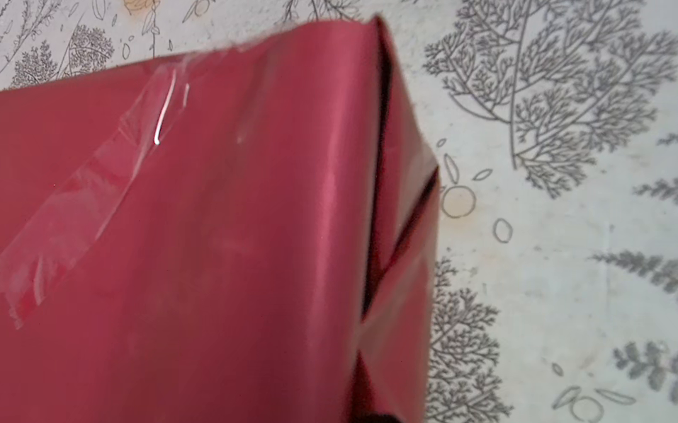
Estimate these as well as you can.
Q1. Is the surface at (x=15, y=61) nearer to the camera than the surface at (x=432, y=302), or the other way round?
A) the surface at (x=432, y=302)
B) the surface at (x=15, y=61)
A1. A

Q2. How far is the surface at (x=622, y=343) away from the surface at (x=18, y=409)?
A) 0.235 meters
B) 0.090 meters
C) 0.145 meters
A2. C

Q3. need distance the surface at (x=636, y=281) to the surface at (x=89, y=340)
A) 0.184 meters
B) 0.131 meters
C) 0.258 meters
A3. B

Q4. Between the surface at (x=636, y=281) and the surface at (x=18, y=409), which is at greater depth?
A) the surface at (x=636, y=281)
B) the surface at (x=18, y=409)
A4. A

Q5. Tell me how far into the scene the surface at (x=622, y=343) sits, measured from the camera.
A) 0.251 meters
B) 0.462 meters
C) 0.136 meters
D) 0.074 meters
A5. C

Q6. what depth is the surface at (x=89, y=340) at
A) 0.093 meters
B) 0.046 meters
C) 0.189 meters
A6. A

